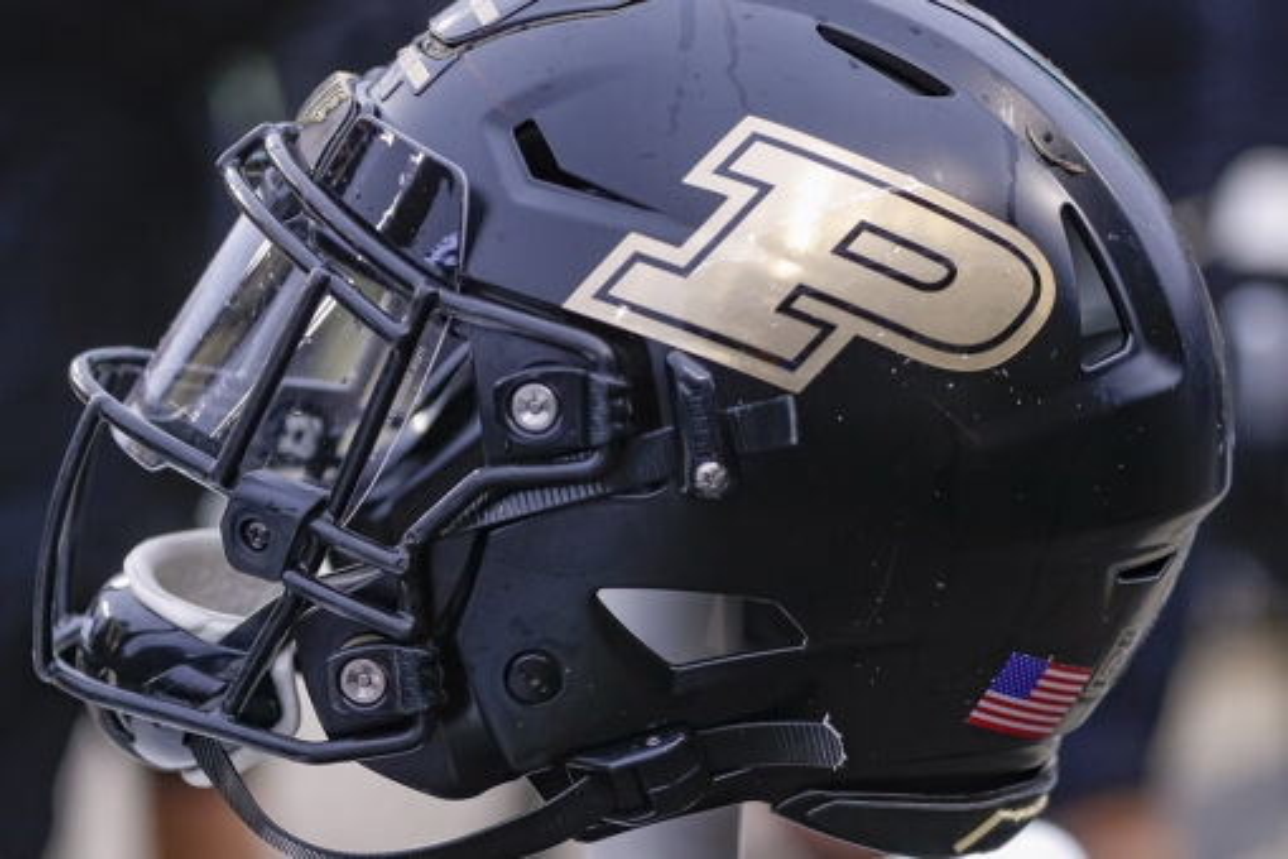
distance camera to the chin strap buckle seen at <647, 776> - 79.0 cm
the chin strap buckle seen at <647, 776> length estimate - 3.7 cm
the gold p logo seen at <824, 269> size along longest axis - 12.1 cm
